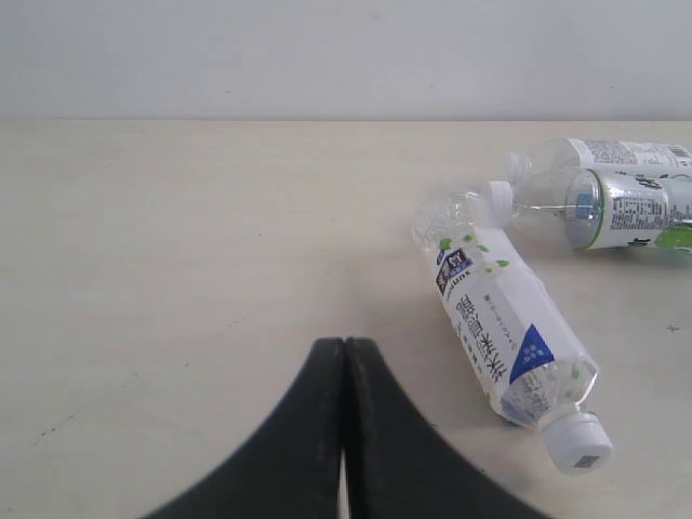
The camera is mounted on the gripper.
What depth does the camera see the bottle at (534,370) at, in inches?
11.7
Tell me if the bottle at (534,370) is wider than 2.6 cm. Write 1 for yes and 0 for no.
1
